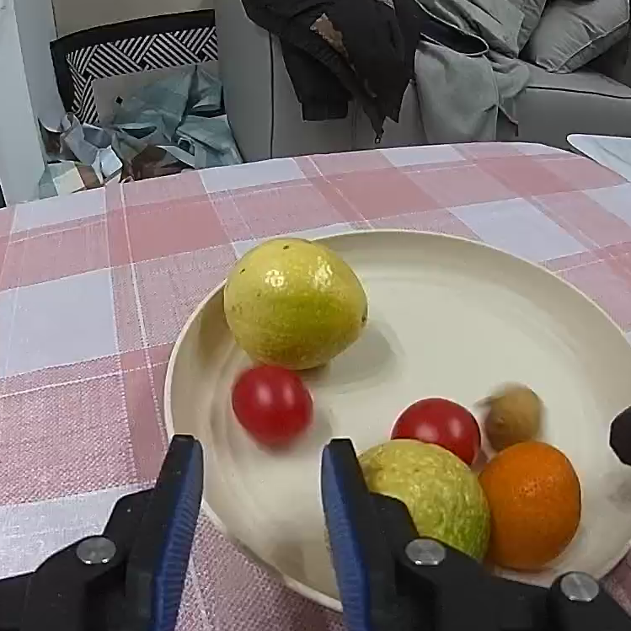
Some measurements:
(1) Find any yellow-green citrus. Give the pixel, then the depth in inches. If something is missing from the image, reply "absent".
Solution: x=295, y=304, 7.3 inches
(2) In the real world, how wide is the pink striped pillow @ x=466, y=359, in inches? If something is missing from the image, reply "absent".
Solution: absent
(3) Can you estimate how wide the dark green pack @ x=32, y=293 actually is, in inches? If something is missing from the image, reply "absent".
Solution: absent
